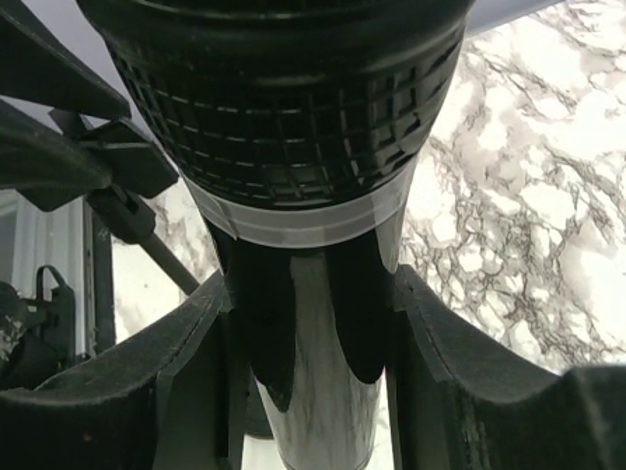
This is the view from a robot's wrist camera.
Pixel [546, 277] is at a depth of 0.482 metres.
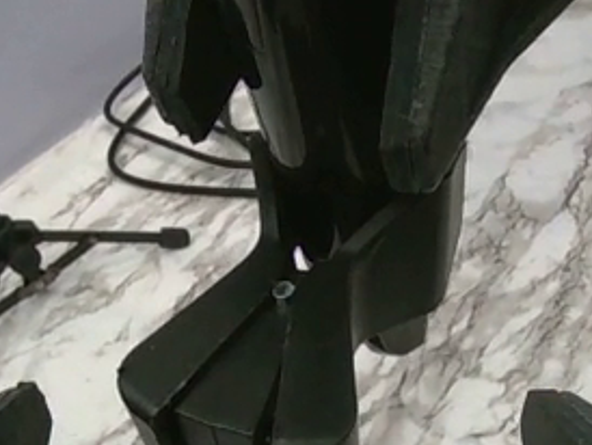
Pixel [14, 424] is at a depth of 0.133 metres.
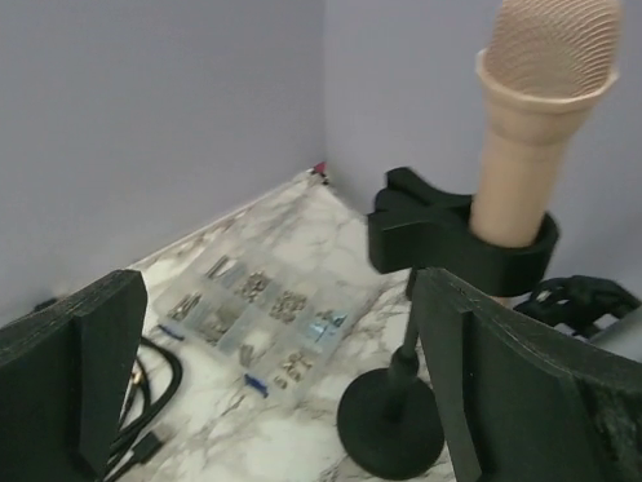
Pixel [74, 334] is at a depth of 0.103 metres.
